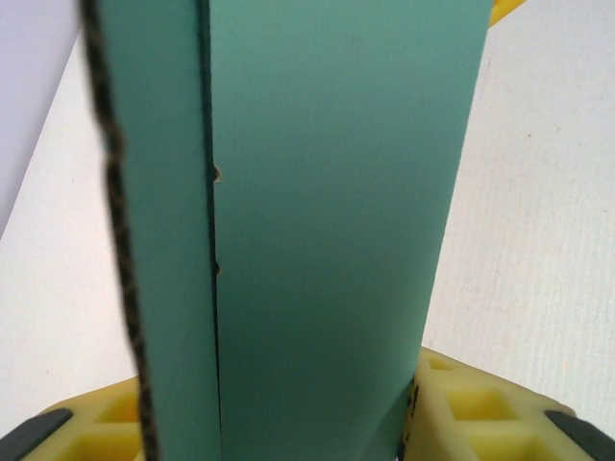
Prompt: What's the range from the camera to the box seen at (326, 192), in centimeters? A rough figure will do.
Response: 6 cm.

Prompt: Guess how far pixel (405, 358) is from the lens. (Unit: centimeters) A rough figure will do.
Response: 7 cm.

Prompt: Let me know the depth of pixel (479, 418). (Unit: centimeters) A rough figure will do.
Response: 7 cm.

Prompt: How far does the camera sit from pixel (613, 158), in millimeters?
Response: 187 mm.

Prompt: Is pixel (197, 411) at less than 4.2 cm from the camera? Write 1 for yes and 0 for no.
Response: 0

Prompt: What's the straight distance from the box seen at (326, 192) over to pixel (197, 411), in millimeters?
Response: 45 mm.

